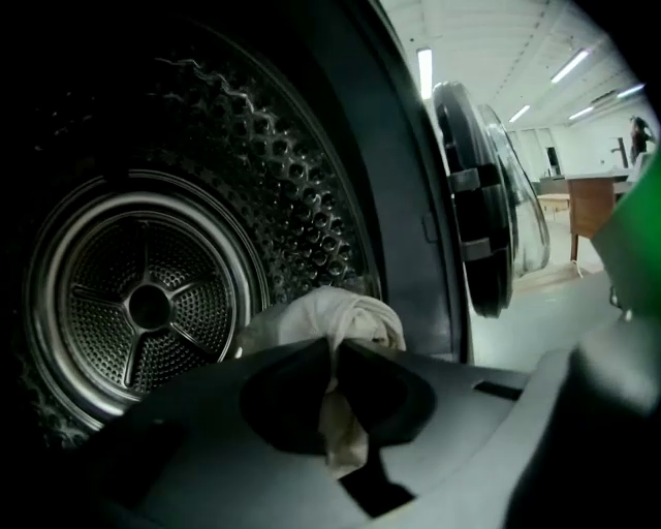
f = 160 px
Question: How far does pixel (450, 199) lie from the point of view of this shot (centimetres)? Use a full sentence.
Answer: Pixel (450, 199) appears at a camera distance of 11.6 centimeters.

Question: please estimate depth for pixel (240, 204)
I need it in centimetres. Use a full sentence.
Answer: The depth of pixel (240, 204) is 33.1 centimeters.

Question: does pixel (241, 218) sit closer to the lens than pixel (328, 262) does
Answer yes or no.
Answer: No

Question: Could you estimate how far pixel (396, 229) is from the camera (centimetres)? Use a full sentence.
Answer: Pixel (396, 229) appears at a camera distance of 14.2 centimeters.

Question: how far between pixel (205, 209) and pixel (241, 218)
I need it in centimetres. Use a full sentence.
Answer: A string stretched from pixel (205, 209) to pixel (241, 218) would measure 9.4 centimeters.

